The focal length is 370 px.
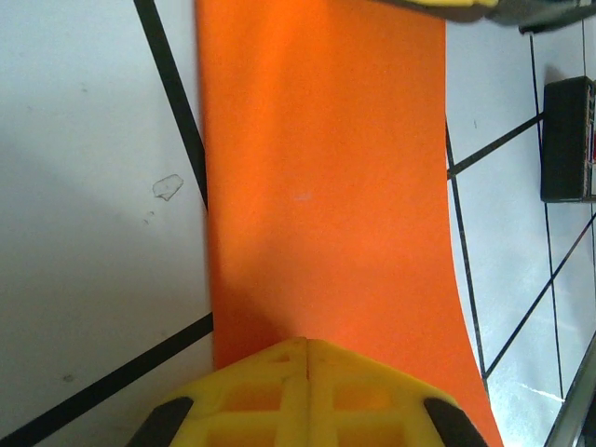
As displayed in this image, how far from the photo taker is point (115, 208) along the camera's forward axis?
2.62 inches

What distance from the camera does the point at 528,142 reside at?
19.3 centimetres

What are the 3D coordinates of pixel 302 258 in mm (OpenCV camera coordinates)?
(2, 8, 95)

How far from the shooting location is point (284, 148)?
9.0cm

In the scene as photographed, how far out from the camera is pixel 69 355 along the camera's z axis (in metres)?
0.063

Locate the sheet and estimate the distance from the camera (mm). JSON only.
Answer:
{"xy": [326, 168], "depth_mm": 99}

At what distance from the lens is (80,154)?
6.2 cm

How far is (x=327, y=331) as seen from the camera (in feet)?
0.337

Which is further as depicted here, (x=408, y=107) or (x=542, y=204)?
(x=542, y=204)

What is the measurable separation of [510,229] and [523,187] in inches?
1.04

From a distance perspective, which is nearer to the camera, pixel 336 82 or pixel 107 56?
pixel 107 56

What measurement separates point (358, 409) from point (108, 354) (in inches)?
1.95

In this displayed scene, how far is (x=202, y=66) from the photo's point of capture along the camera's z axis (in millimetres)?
76

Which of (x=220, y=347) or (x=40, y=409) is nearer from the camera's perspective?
(x=40, y=409)

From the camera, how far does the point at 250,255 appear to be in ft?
0.280

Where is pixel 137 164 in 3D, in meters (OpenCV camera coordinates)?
(-0.030, -0.011, 0.069)

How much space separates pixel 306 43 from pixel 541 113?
0.175m

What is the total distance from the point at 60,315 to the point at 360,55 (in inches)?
3.85
